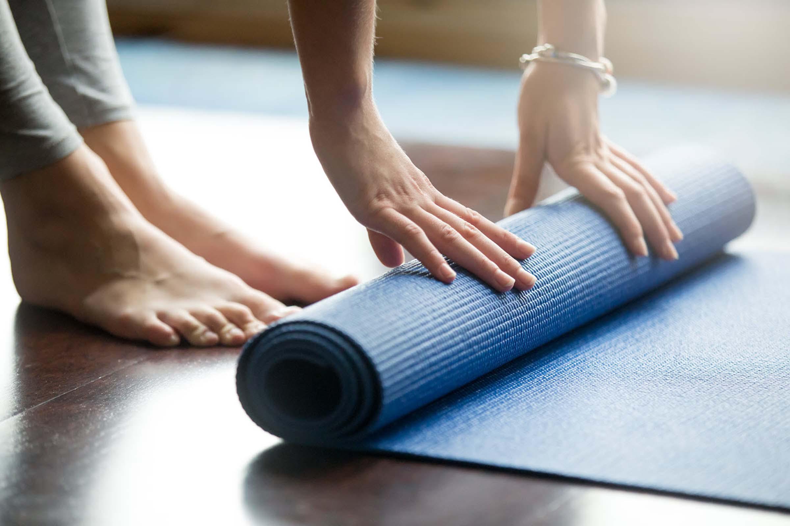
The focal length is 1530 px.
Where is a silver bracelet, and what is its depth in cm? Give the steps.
Position in the image: (576, 61)
Edges: (522, 54), (616, 80)
Apparent span = √((616 − 522)² + (80 − 54)²) = 98 px
Actual span ≈ 7.0 cm
Depth = focal length × actual span ÷ apparent span = 1530 × 7.0 ÷ 98 = 109.3 cm
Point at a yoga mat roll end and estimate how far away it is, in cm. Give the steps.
Position in the image: (307, 383)
Edges: (239, 363), (378, 404)
Apparent span = √((378 − 239)² + (404 − 363)²) = 145 px
Actual span ≈ 8.2 cm
Depth = focal length × actual span ÷ apparent span = 1530 × 8.2 ÷ 145 = 86.5 cm
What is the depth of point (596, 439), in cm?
85.5
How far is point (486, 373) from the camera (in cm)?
94.2
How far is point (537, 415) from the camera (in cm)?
88.2
